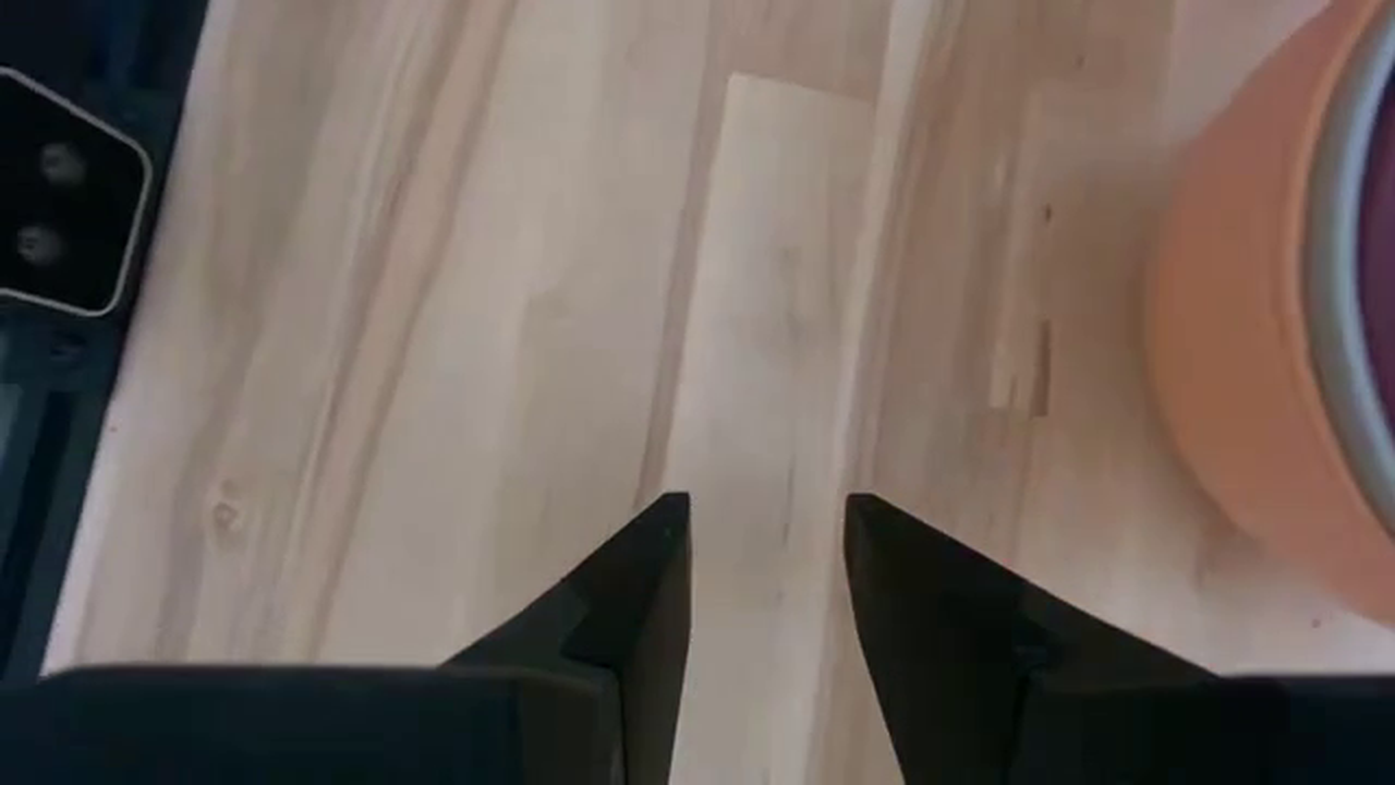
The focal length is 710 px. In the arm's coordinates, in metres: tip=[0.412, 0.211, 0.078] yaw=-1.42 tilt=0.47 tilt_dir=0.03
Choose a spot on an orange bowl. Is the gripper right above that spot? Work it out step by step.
Orange bowl: at (1228, 317)
Where the gripper would land: (723, 502)
Gap right in the image ≈ 0.101 m
Gap up in the image ≈ 0.040 m
Image right, in the arm's axes = (cos(yaw), sin(yaw)) = (cos(-1.42), sin(-1.42)) = (0.150, -0.989)
Image up, in the arm's axes = (-sin(yaw), cos(yaw)) = (0.989, 0.150)
Move = gap right · image right + gap up · image up = 0.101 · (0.150, -0.989) + 0.040 · (0.989, 0.150) = (0.055, -0.094) m
New position = tip + move = (0.412, 0.211) + (0.055, -0.094) = (0.467, 0.117) m
Distance to move = √(0.055² + (-0.094)²) = 0.109 m
Lined up (within 0.02 m)? 0.109 ≥ 0.02, so no
